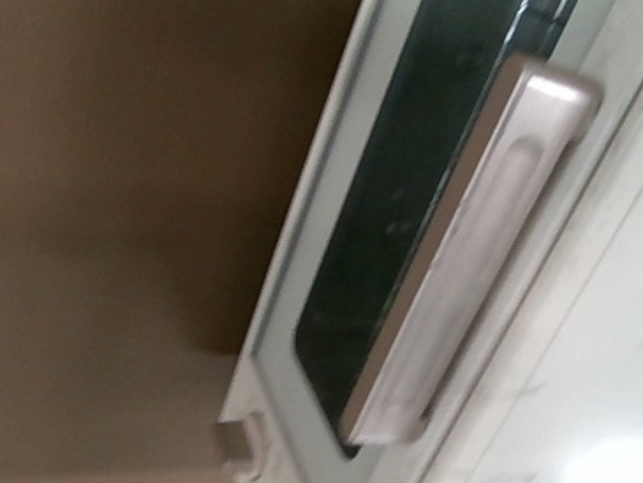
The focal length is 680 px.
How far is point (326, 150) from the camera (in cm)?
33.7
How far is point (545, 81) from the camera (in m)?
0.175
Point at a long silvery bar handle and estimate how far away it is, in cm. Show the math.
Position in the image: (473, 252)
Edge pixels: (370, 444), (557, 71)
Size in the image = √((557 − 370)² + (444 − 71)²) = 417 px
Physical size ≈ 13.2 cm
Depth = focal length × physical size ÷ size in the image = 680 × 13.2 ÷ 417 = 21.5 cm
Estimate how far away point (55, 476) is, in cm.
43.3
